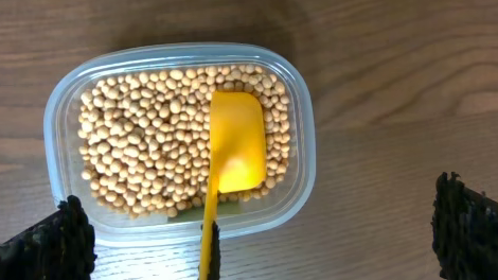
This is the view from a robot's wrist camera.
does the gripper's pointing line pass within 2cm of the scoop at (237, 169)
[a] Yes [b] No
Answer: b
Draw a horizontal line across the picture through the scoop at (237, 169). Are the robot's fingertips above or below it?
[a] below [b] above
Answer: a
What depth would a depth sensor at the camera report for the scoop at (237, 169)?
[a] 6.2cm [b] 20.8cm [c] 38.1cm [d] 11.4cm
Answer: b
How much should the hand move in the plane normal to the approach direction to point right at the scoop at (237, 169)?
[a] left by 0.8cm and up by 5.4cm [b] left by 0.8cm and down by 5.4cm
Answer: b
